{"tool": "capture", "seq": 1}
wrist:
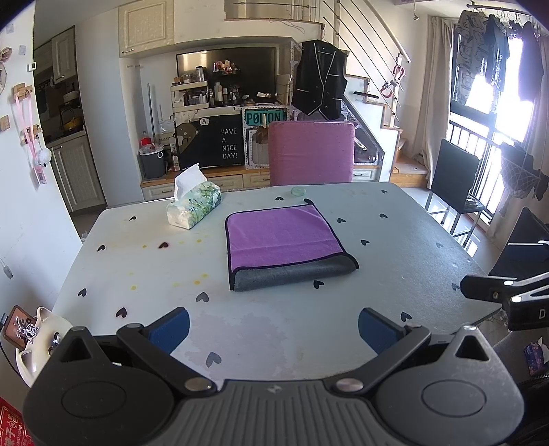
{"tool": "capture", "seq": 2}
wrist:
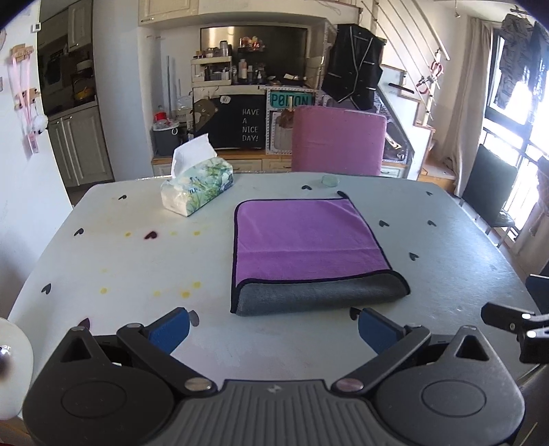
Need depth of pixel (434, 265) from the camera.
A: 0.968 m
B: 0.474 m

B

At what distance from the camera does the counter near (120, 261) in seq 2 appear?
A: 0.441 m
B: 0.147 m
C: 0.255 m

A

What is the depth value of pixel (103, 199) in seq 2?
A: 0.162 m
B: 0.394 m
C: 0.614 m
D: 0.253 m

C

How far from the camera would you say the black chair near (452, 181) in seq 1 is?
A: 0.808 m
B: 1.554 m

B

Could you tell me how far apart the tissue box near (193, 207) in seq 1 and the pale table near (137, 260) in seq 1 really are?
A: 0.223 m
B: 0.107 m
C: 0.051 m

A

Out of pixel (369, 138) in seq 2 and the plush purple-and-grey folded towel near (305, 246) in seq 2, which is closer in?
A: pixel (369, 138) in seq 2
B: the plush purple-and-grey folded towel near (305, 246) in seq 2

B

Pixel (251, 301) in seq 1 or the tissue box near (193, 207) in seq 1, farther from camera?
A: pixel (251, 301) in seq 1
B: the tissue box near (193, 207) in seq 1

B

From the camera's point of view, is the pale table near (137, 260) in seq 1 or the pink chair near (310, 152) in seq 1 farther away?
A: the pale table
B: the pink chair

B

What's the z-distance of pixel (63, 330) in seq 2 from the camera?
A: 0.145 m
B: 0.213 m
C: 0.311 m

C

